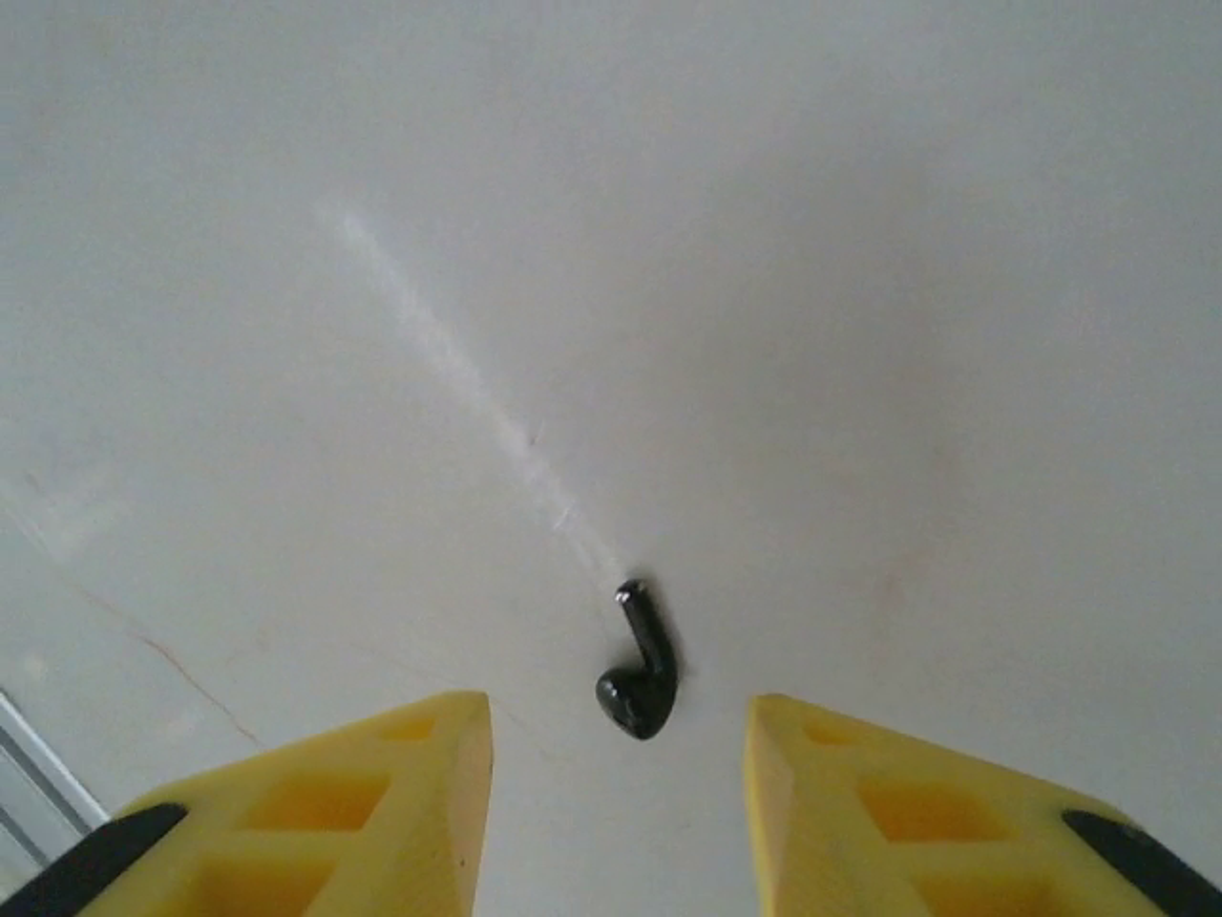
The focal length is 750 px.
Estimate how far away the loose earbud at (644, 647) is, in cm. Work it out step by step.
True size ≈ 2.8 cm
Edges: (627, 731), (654, 602)
Size in pixels = sqrt((654 - 627)^2 + (731 - 602)^2) = 132 px
Distance from the camera = focal length * true size / size in pixels = 750 * 2.8 / 132 = 15.9 cm
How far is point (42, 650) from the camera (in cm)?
21.1
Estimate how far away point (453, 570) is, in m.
0.163
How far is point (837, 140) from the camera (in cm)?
11.8
